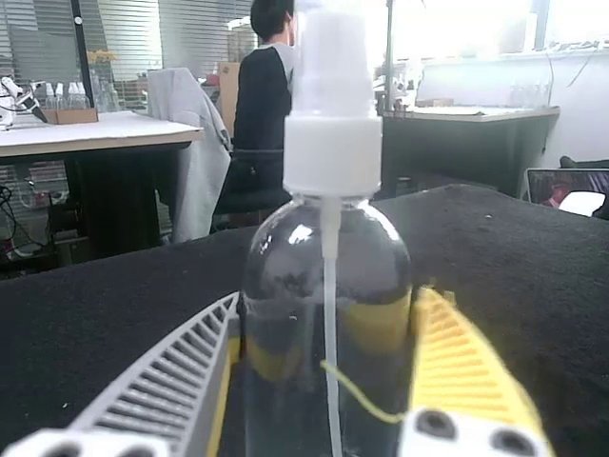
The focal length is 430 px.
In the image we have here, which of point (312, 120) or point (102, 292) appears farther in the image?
point (102, 292)

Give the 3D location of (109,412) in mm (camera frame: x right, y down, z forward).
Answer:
(-34, 35, 80)

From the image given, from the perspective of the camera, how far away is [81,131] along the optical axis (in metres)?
1.380

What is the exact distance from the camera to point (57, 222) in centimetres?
184.1

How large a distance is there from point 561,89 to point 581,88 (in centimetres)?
9.1

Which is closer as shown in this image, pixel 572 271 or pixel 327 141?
pixel 327 141

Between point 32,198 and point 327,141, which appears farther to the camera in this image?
point 32,198

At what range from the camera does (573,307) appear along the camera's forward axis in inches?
10.46

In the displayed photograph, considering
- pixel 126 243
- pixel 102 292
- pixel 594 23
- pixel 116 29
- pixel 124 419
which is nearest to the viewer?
pixel 124 419

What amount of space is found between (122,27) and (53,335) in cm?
283.0

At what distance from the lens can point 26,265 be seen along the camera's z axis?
6.449 ft

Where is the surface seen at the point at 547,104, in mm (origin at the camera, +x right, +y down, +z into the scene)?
(1229, -575, 2093)

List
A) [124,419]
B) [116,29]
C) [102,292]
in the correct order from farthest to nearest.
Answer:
[116,29], [102,292], [124,419]

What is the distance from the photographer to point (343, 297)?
3.84 inches

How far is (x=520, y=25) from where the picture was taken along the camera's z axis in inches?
87.43

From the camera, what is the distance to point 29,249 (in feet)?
6.814

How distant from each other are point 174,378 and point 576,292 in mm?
285

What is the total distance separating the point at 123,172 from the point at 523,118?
5.797 feet

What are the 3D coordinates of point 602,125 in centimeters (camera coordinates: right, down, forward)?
(135.0, -42.8, 188.0)

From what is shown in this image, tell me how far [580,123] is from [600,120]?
83mm

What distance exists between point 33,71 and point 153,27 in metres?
0.815

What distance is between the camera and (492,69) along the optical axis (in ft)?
7.644

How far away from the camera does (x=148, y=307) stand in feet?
0.876
